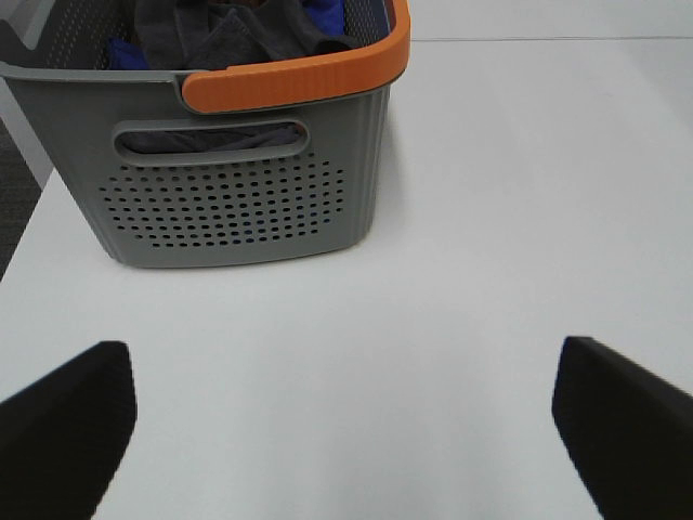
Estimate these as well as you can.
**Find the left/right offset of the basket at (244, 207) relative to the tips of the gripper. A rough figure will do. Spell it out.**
left sixty-nine millimetres

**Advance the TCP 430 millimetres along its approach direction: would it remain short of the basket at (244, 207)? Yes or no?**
no

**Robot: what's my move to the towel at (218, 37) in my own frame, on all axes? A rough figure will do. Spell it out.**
left one hundred two millimetres / up sixty-eight millimetres / forward three hundred eighty-eight millimetres

